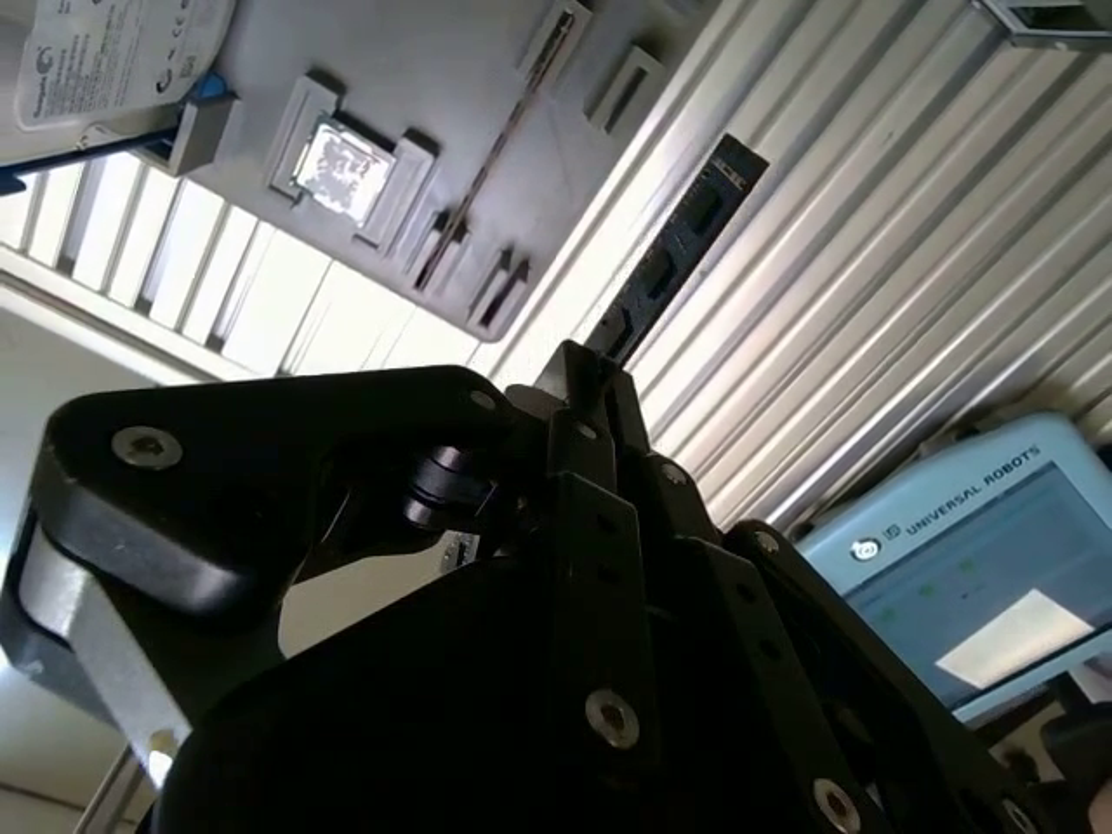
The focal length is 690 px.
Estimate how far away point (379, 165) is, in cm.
30.8
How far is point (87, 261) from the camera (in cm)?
34.9
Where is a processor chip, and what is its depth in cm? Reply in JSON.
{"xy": [341, 172], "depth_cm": 30.8}
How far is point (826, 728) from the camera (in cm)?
7.3
